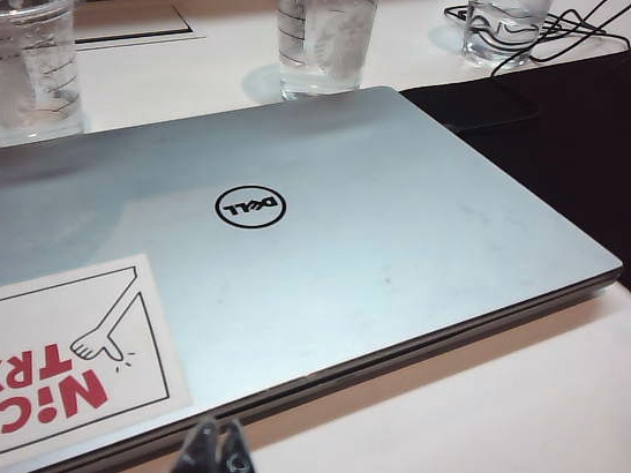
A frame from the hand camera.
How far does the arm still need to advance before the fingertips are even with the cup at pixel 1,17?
238 millimeters
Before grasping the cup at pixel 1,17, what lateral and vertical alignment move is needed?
left: 138 millimeters, up: 43 millimeters
